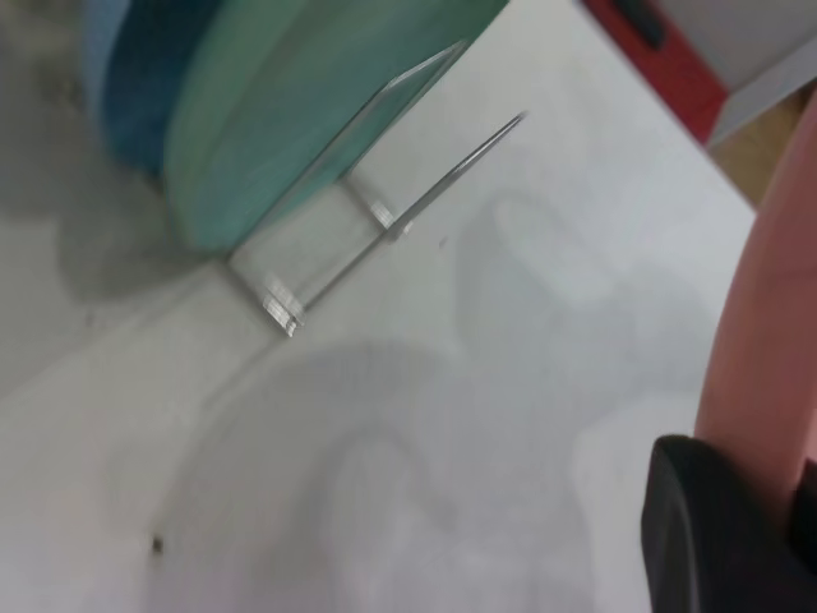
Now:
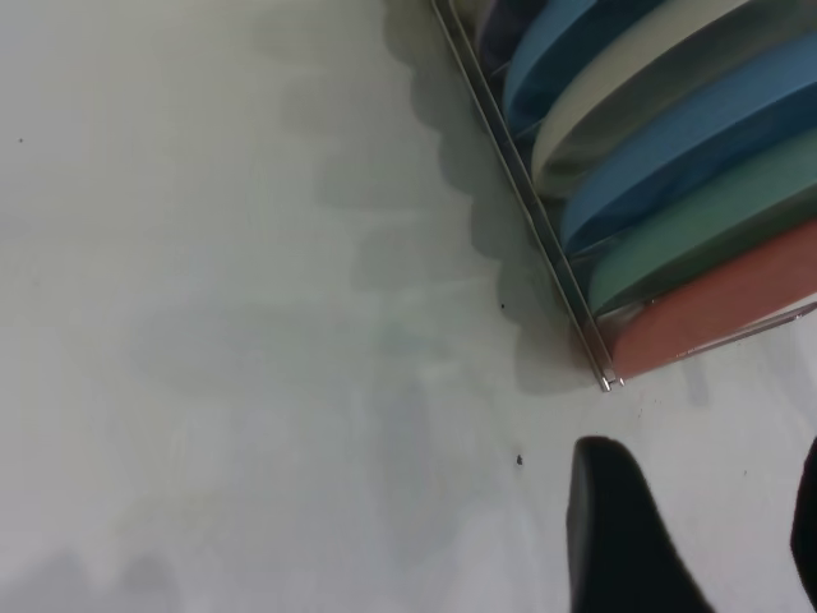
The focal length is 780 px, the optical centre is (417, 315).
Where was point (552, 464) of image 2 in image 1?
[232, 498]
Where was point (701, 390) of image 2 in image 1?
[464, 289]
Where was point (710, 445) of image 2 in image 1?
[488, 354]
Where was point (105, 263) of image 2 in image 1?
out of view
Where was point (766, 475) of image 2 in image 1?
[575, 356]
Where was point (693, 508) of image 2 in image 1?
[476, 447]
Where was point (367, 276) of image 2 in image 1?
out of view
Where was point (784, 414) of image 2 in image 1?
[588, 269]
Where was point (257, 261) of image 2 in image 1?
out of view
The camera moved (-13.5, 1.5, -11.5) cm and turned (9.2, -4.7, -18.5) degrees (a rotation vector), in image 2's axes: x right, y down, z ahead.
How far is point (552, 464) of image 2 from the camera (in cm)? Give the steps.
Match in image 1: (232, 498)
Lens distortion: small
Without the rotation = (232, 498) rotated by (-9.2, 4.7, 18.5) degrees = (221, 568)
Parallax in x = 221 − 552 = -331 px
Pixels from centre = 221 − 417 = -196 px
Depth = (focal length × move right − pixels from centre × move ahead) / parallax = (780 × (-13.5) − (-196) × (-11.5)) / (-331) = (-10530 − 2254) / (-331) = -12784 / (-331) = 38.6 cm
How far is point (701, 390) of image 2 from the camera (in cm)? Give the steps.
Match in image 1: (464, 289)
Lens distortion: small
Without the rotation = (464, 289) rotated by (-9.2, 4.7, 18.5) degrees = (514, 440)
Parallax in x = 514 − 701 = -187 px
Pixels from centre = 514 − 417 = 97 px
Depth = (focal length × move right − pixels from centre × move ahead) / parallax = (780 × (-13.5) − 97 × (-11.5)) / (-187) = (-10530 − (-1115.5)) / (-187) = -9414.5 / (-187) = 50.3 cm
